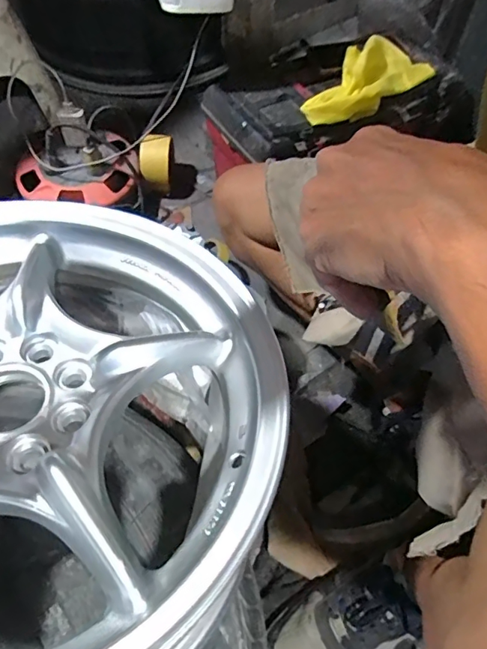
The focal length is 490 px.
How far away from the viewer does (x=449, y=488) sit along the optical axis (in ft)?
1.37

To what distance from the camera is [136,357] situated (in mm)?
376

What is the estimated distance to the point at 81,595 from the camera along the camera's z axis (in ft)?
1.88

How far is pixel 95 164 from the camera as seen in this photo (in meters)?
0.79

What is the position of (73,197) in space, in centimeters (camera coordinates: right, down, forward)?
(-27.5, -20.6, 78.9)

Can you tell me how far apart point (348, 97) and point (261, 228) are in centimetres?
25.3

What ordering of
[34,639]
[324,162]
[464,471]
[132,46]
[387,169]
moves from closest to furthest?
[387,169], [324,162], [464,471], [34,639], [132,46]

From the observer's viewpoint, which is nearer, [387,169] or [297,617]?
[387,169]

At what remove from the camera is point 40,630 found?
0.55m

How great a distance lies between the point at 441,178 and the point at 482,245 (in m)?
0.04

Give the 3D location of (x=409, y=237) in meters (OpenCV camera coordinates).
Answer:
(0.059, -0.031, 0.173)

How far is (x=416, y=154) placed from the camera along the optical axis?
0.642ft

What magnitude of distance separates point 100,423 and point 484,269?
11.18 inches

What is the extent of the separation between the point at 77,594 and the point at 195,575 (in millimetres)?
379

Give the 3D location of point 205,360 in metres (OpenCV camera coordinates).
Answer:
(-0.032, 0.031, 0.411)

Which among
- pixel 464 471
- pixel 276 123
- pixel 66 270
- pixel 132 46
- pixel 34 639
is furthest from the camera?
pixel 132 46

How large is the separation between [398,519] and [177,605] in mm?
353

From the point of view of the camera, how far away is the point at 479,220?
159 mm

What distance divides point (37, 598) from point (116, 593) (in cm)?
37.4

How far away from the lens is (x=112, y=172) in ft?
2.65

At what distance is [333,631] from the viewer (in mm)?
527

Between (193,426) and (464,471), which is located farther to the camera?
(193,426)

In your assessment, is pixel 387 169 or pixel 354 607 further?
pixel 354 607
